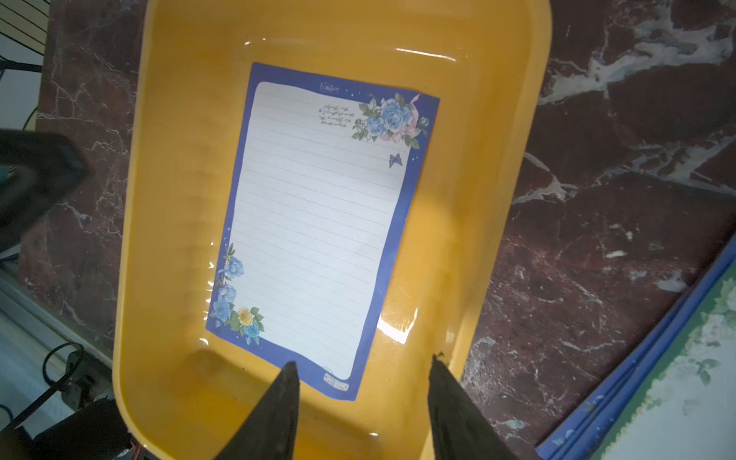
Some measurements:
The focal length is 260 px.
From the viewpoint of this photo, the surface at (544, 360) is 0.192 meters away.
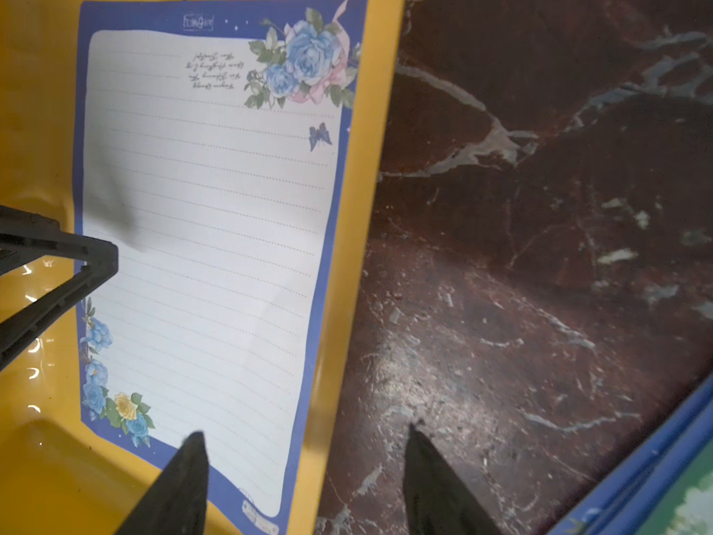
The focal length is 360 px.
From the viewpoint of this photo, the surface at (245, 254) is 0.169 meters away.
